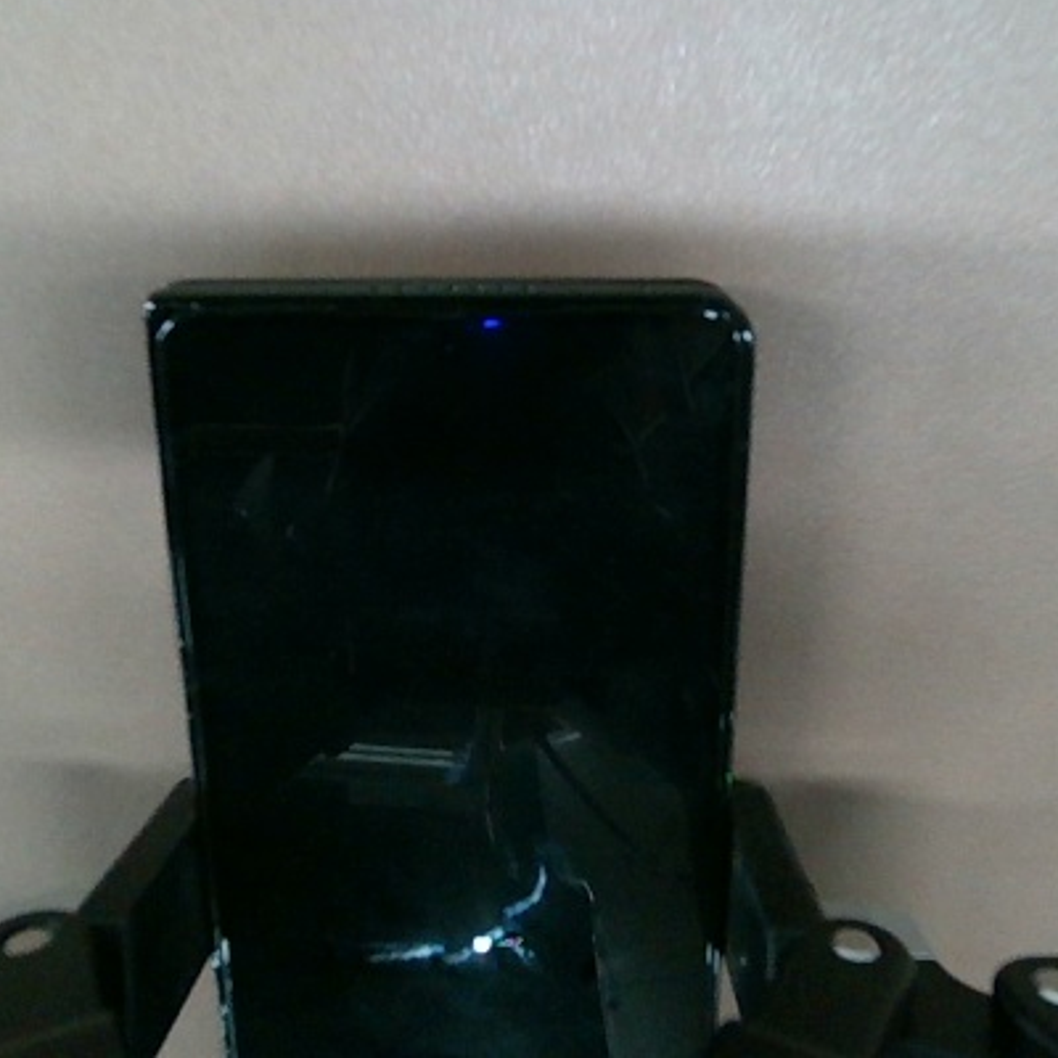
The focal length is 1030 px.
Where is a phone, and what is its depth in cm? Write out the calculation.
Location: (456, 501)
Edges: (186, 669), (733, 669)
Apparent size = 733 − 186 = 547 px
Actual size ≈ 6.7 cm
Depth = focal length × actual size ÷ apparent size = 1030 × 6.7 ÷ 547 = 12.6 cm
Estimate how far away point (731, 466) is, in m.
0.119
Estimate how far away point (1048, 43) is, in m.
0.119
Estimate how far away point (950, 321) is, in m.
0.128
